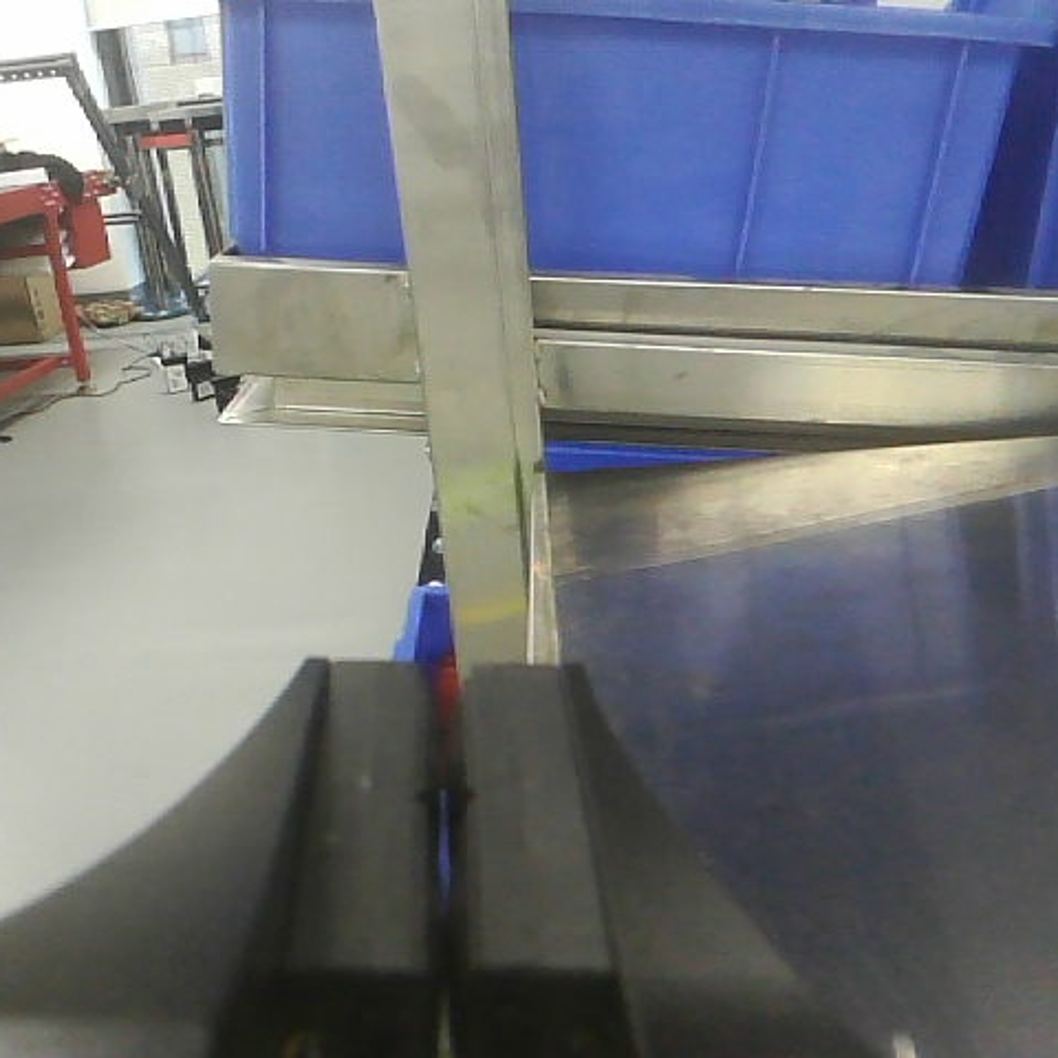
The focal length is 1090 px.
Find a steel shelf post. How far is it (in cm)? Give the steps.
Location: (470, 331)
Endpoints: (420, 338), (531, 324)
Span in pixels = √((531 − 420)² + (338 − 324)²) = 112 px
Real span ≈ 6.1 cm
Distance from the camera = focal length × real span / span in pixels = 1090 × 6.1 / 112 = 59.4 cm
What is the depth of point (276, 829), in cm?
8.3
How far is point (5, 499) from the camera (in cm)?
286.2
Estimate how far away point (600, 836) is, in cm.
8.4
